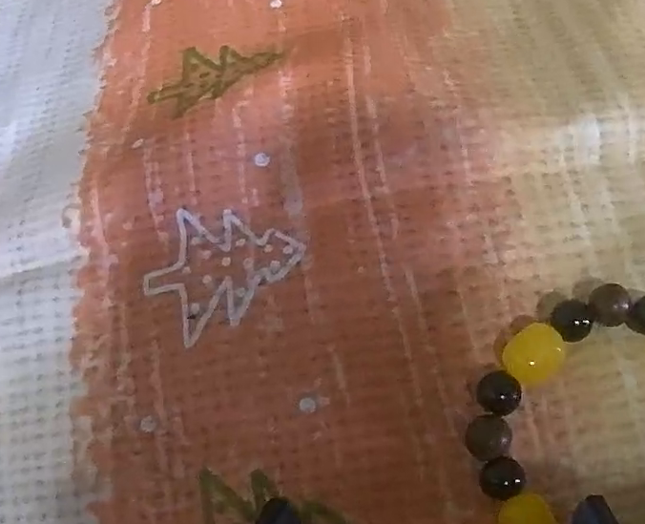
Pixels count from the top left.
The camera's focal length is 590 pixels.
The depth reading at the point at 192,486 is 12.0 cm.
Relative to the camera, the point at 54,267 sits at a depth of 14.8 cm.
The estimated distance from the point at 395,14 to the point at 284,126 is 5.3 cm.
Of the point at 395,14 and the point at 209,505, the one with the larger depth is the point at 395,14.
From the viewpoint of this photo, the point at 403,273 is 13.5 cm away.
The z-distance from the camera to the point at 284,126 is 15.7 cm.
